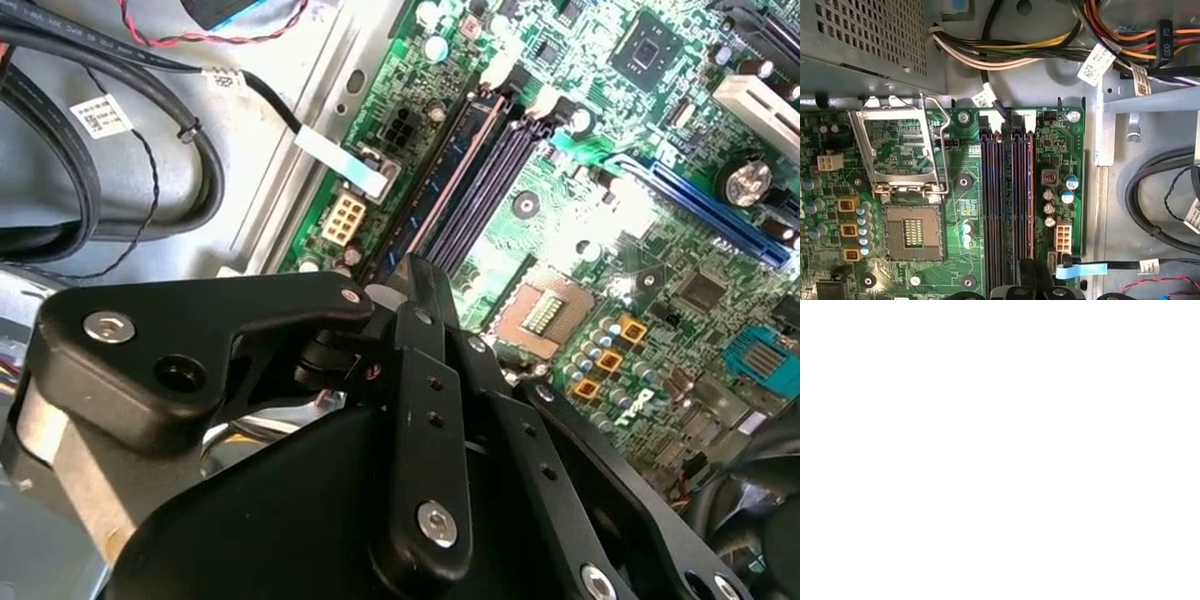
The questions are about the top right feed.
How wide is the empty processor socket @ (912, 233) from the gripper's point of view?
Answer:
About 3.9 centimetres
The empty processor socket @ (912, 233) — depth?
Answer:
About 22.2 centimetres
